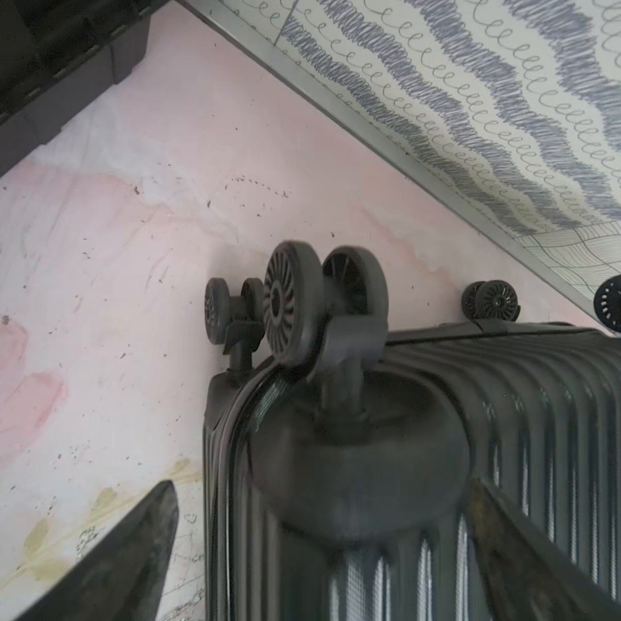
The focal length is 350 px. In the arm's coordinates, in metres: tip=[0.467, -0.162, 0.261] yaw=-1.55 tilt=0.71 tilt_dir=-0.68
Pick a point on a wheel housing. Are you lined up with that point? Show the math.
Wheel housing: at (350, 462)
Where the gripper would land if lowered straight down: (256, 438)
Offset right in the picture ≈ 0.022 m
Offset up in the picture ≈ -0.001 m
Picture right, in the arm's axes = (cos(yaw), sin(yaw)) = (cos(-1.55), sin(-1.55)) = (0.021, -1.000)
Picture up, in the arm's axes = (-sin(yaw), cos(yaw)) = (1.000, 0.021)
Move = offset right × picture right + offset up × picture up = 0.022 × (0.021, -1.000) + (-0.001) × (1.000, 0.021) = (-0.001, -0.022) m
Goal = tip + move = (0.467, -0.162) + (-0.001, -0.022) = (0.466, -0.184) m
Distance to move = √((-0.001)² + (-0.022)²) = 0.022 m
Lined up (within 0.02 m)? 0.022 ≥ 0.02, so no
